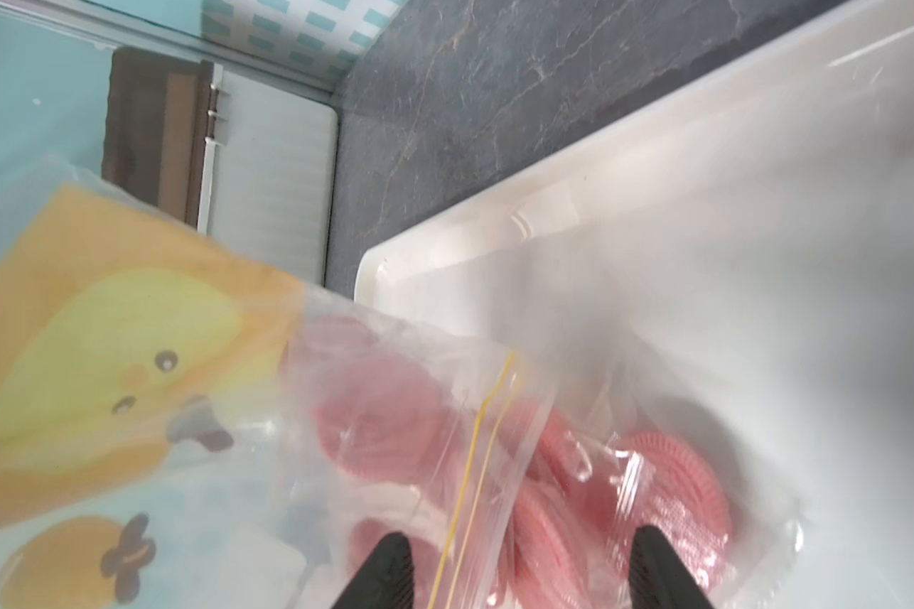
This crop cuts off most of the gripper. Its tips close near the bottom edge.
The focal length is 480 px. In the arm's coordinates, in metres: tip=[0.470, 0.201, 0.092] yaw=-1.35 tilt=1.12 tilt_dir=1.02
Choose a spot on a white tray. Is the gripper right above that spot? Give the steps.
White tray: at (893, 229)
Where the gripper would land: (710, 529)
Gap right in the picture ≈ 0.048 m
Gap up in the picture ≈ 0.067 m
Picture right, in the arm's axes = (cos(yaw), sin(yaw)) = (cos(-1.35), sin(-1.35)) = (0.219, -0.976)
Picture up, in the arm's axes = (-sin(yaw), cos(yaw)) = (0.976, 0.219)
Move = gap right × picture right + gap up × picture up = 0.048 × (0.219, -0.976) + 0.067 × (0.976, 0.219) = (0.076, -0.032) m
New position = tip + move = (0.470, 0.201) + (0.076, -0.032) = (0.546, 0.169) m
Distance to move = √(0.076² + (-0.032)²) = 0.082 m
Lined up (within 0.02 m)? 0.082 ≥ 0.02, so no
